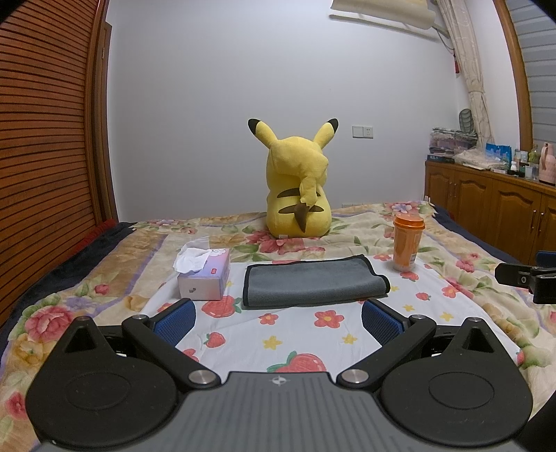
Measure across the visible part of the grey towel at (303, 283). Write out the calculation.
Real span ≈ 30.5 cm
Edges: (243, 289), (385, 276)
Span in pixels = √((385 − 243)² + (289 − 276)²) = 143 px
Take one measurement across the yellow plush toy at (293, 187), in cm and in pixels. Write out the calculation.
Real span ≈ 35.9 cm
Edges: (293, 136), (293, 238)
Span in pixels = 238 − 136 = 102 px
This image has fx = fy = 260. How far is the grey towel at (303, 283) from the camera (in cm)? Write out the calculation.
Depth = focal length × real span / span in pixels = 260 × 30.5 / 143 = 55.5 cm
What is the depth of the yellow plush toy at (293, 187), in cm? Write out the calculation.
Depth = focal length × real span / span in pixels = 260 × 35.9 / 102 = 91.5 cm
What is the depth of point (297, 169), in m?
0.826
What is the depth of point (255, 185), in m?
1.867
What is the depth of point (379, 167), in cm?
189.1
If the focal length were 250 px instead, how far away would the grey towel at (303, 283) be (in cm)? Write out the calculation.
Depth = focal length × real span / span in pixels = 250 × 30.5 / 143 = 53.3 cm
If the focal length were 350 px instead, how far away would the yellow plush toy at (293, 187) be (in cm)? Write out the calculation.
Depth = focal length × real span / span in pixels = 350 × 35.9 / 102 = 123.2 cm
